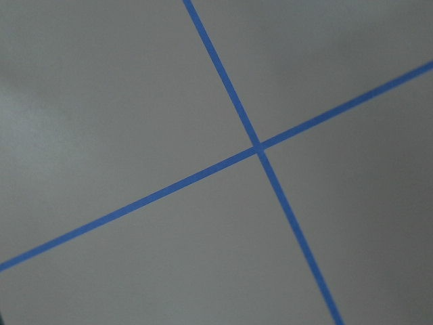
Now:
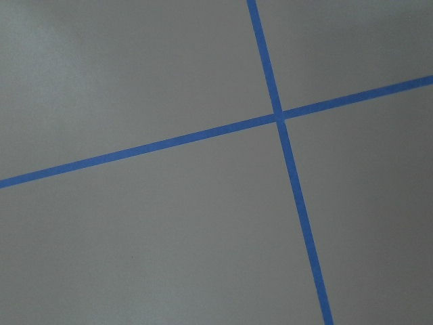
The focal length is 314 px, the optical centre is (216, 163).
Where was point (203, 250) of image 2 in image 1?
[216, 284]
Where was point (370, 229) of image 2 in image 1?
[360, 231]
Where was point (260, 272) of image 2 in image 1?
[272, 292]
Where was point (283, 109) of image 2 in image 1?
[261, 140]
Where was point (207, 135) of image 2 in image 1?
[198, 177]
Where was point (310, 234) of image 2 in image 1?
[309, 247]
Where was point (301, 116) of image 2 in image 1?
[277, 144]
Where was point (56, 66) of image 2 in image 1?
[49, 142]
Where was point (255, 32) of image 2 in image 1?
[222, 79]
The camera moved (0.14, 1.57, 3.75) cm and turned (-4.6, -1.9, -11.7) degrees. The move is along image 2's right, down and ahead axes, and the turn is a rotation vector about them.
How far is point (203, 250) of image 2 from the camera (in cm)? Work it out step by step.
Same point in image 1: (216, 284)
Lens distortion: small
With the camera's turn undone = (216, 284) rotated by (4.6, 1.9, 11.7) degrees = (205, 255)
Parallax in y = 255 - 250 = 5 px, too small to triangulate
Depth by eye ≈ 37.3 cm
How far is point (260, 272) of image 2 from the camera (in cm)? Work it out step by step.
Same point in image 1: (272, 292)
Lens distortion: small
With the camera's turn undone = (272, 292) rotated by (4.6, 1.9, 11.7) degrees = (257, 274)
Parallax in x = 257 - 260 = -3 px, too small to triangulate
Depth by eye ≈ 36.6 cm
